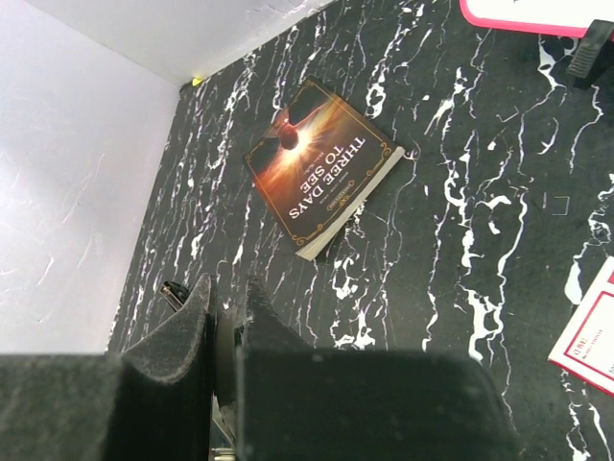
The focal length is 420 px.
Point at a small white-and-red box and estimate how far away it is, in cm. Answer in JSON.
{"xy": [606, 346], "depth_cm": 22.5}
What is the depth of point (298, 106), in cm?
52.8
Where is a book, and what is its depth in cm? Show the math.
Location: (321, 158)
Opposite edges: (272, 213), (358, 112)
Size in the image = √((358 − 272)² + (213 − 112)²) = 133 px
Actual size ≈ 14.3 cm
Distance from the camera = focal length × actual size ÷ size in the image = 420 × 14.3 ÷ 133 = 45.2 cm
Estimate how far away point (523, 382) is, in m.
0.259
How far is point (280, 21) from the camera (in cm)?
64.7
